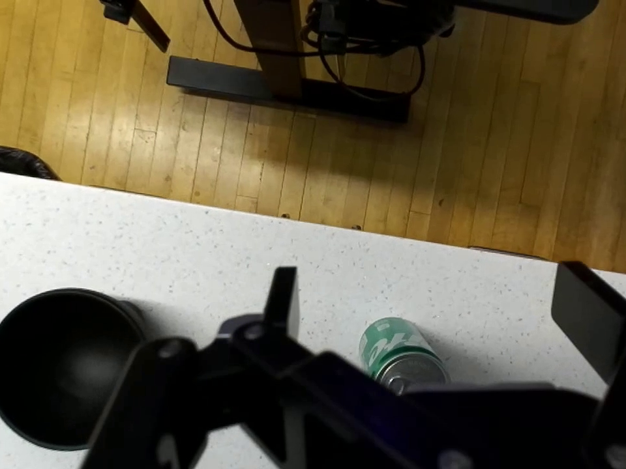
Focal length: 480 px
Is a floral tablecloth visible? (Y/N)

N

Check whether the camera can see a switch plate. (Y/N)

N

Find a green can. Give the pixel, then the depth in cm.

(396, 342), 35.0 centimetres

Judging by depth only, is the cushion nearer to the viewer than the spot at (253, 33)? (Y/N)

no cushion in view

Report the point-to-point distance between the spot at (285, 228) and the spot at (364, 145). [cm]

88.5 centimetres

